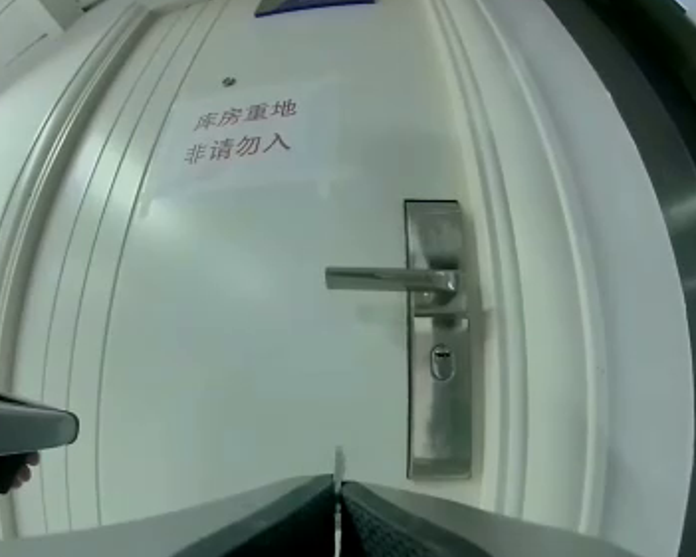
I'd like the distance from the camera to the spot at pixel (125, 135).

52.7cm

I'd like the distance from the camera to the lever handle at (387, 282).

28.9cm

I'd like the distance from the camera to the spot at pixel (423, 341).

32.5cm

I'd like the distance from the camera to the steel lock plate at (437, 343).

32.2cm

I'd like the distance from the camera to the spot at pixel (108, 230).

44.0cm

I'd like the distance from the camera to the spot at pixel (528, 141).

36.5cm

